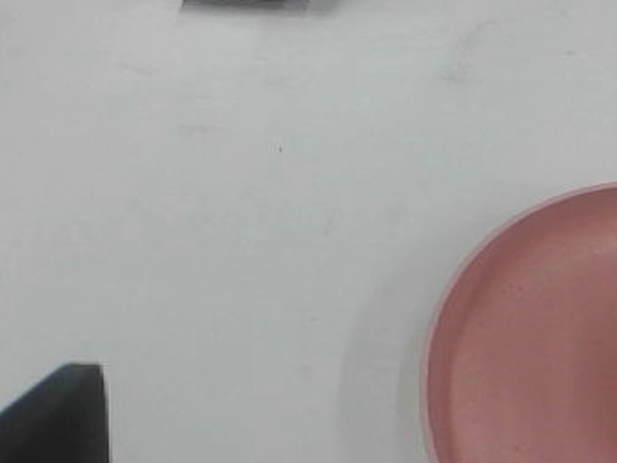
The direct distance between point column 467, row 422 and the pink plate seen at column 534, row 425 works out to 3 centimeters.
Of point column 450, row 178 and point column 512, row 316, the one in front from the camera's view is point column 512, row 316.
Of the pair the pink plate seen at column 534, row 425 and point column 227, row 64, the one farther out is point column 227, row 64.
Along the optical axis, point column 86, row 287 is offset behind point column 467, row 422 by 7 centimeters.
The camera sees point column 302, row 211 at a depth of 45 centimeters.
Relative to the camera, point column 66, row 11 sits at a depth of 56 centimeters.
